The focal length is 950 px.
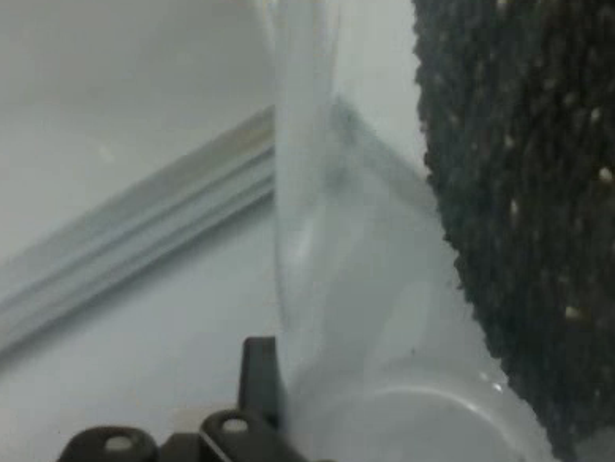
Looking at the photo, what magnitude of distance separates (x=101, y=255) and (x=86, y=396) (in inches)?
5.37

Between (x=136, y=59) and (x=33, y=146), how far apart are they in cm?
18.2

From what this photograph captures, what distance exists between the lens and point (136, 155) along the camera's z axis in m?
1.047

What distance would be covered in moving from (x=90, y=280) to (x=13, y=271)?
69mm

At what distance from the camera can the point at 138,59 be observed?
1.187 meters

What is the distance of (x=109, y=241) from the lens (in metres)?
0.865

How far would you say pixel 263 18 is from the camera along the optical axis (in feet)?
2.904

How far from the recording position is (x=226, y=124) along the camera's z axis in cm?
105.0

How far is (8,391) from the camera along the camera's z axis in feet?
2.684

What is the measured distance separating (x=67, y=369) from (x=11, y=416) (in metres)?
0.059

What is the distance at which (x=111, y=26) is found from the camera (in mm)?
1258

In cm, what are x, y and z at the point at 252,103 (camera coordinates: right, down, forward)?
(-6.2, -14.4, 107.0)

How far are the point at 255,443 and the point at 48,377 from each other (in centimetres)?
73.3

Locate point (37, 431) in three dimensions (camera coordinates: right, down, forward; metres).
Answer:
(-0.221, 0.164, 0.781)

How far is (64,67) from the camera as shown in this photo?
1209mm

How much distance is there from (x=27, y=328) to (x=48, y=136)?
1.066 ft

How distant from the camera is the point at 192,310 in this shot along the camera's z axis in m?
0.842

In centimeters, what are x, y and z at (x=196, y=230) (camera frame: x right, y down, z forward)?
(-10.5, -0.1, 90.4)
